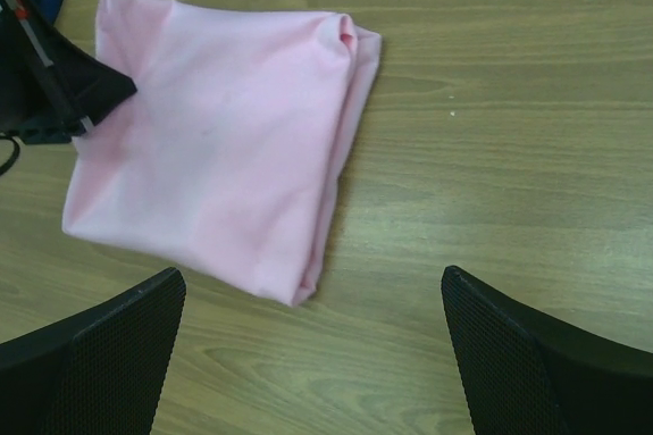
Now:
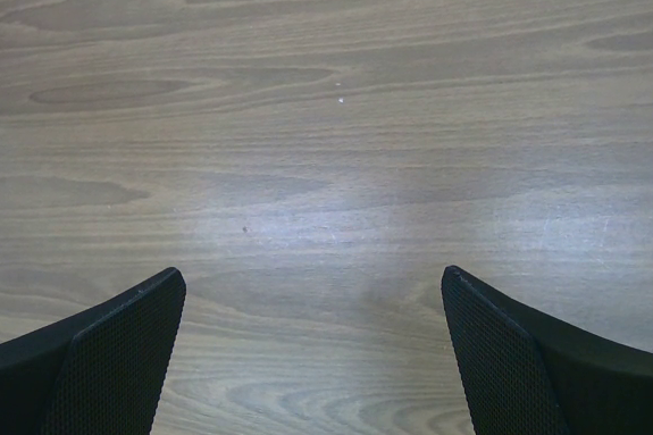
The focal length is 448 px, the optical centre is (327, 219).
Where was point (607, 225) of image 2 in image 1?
out of view
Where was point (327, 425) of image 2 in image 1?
[403, 431]
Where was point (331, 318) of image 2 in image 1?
[418, 328]
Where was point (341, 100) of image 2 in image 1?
[452, 113]
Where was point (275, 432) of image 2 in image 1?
[350, 429]
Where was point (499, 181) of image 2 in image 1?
[615, 212]
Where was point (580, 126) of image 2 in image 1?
out of view
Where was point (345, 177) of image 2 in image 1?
[449, 191]
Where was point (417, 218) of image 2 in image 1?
[520, 240]
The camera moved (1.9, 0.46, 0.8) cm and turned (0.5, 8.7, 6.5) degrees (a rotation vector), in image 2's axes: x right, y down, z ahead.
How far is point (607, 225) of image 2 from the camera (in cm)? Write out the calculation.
In image 1: out of view, so can't triangulate
Depth ≈ 22.9 cm
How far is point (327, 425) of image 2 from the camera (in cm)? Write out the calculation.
In image 1: (403, 431)
Lens distortion: small
Corrected for the turn = (403, 431) rotated by (-0.5, -8.7, -6.5) degrees = (358, 426)
Disparity in x = 358 − 327 = 31 px
Pixels from centre = 358 − 327 = 31 px
Depth = (focal length × move right − pixels from centre × move ahead) ÷ disparity = (448 × 1.9 − 31 × 0.8) ÷ 31 = (851.2 − 24.8) ÷ 31 = 826.4 ÷ 31 = 26.7 cm
